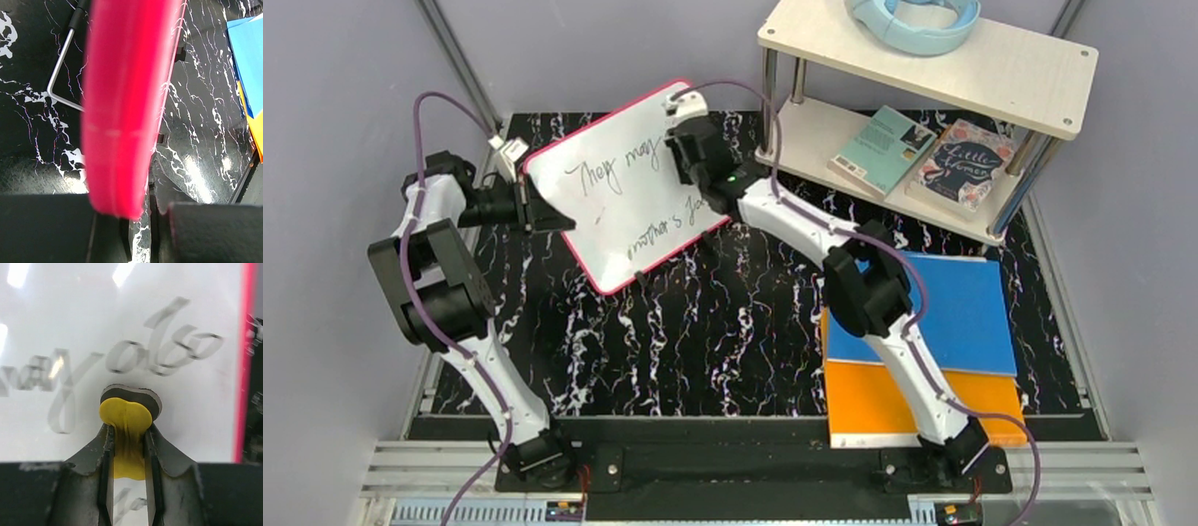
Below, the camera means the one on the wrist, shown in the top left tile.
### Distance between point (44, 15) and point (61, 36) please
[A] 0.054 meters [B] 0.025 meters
B

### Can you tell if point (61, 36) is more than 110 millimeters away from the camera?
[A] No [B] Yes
B

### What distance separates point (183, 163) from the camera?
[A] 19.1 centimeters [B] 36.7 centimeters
B

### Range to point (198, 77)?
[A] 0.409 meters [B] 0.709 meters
A

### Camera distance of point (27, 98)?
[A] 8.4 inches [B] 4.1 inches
A

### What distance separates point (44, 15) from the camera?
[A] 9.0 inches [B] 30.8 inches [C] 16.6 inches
A

